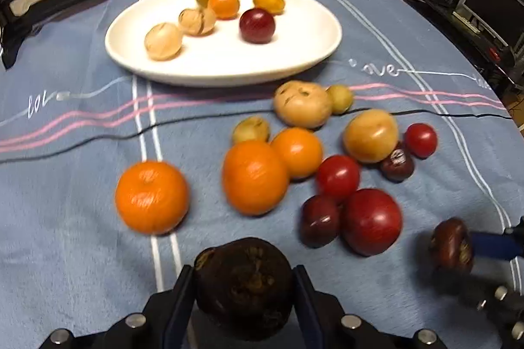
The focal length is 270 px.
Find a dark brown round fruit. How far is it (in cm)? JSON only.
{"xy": [243, 279], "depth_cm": 10.2}
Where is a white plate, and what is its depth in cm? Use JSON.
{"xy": [308, 34], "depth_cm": 25.2}
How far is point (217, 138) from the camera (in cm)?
19.5
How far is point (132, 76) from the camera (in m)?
0.218
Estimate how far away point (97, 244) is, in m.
0.157
